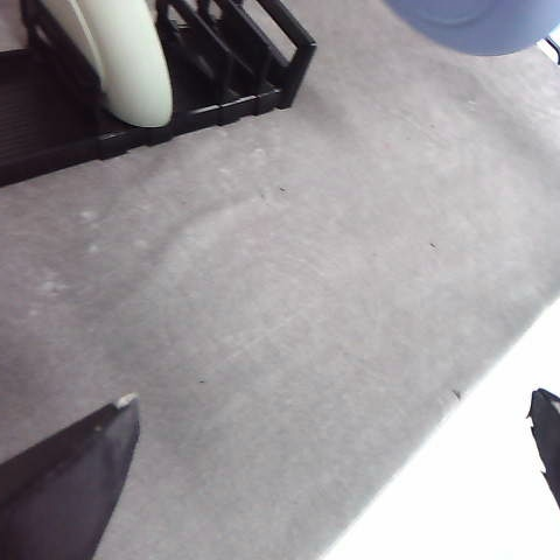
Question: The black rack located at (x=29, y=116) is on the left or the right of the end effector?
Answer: left

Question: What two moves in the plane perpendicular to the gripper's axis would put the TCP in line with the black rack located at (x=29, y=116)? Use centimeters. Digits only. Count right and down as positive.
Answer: (-24.6, -4.5)

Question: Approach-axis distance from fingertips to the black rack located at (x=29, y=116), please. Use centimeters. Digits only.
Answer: 34.1

